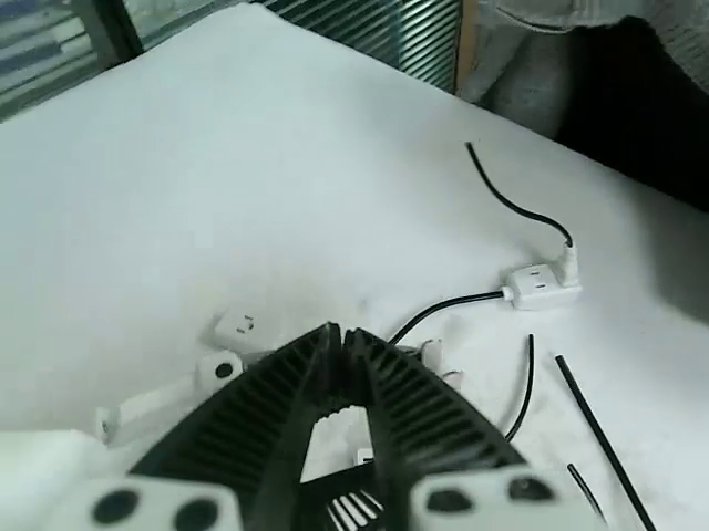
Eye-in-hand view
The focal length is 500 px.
> How far are point (230, 328) and point (205, 316) from each other? Answer in m. A rough figure will do.
Straight line: 0.03 metres.
> How far are point (78, 165) and point (90, 297) from each other? Answer in m. A rough figure will do.
Straight line: 0.18 metres.
> How far are point (101, 325) and point (686, 405) from each other? Answer in m. A rough figure will do.
Straight line: 0.43 metres.
> What is the depth value of point (101, 325)? Answer in m. A rough figure will do.
0.41 metres.
> please estimate depth for point (230, 328)
Answer in m. A rough figure will do.
The camera is 0.39 metres from point (230, 328).
> Distance of point (205, 316) from the lens? Answer in m. A rough figure will do.
Estimated at 0.40 metres.
> Report the depth value at point (90, 297). Answer in m. A rough figure will do.
Roughly 0.42 metres.
